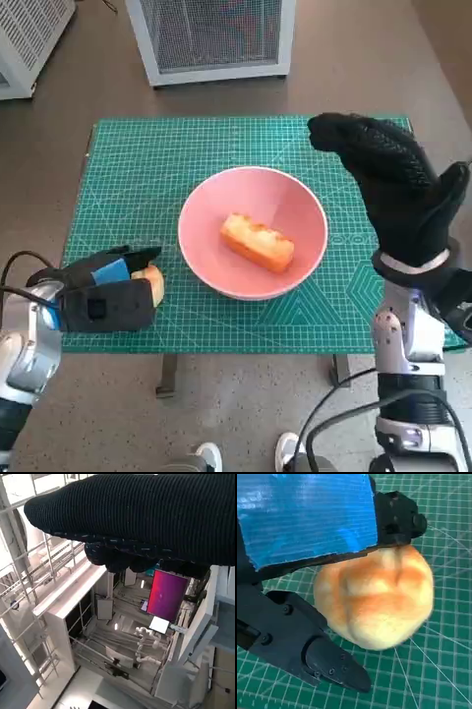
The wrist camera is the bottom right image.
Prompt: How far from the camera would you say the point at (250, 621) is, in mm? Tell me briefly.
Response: About 74 millimeters.

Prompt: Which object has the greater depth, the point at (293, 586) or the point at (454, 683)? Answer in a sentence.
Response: The point at (293, 586) is deeper.

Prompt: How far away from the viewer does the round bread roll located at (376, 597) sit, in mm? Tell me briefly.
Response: Maybe 116 millimeters.

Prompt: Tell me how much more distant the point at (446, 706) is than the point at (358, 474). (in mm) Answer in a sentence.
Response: The point at (446, 706) is 52 millimeters farther back.

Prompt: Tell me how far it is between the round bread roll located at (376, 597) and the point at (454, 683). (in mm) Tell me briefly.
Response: Straight line: 74 millimeters.

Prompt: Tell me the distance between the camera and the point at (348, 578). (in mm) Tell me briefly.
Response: Roughly 124 millimeters.

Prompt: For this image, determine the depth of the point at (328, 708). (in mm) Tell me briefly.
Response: Roughly 141 millimeters.

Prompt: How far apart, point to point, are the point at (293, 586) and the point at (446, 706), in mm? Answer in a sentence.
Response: The distance is about 141 millimeters.

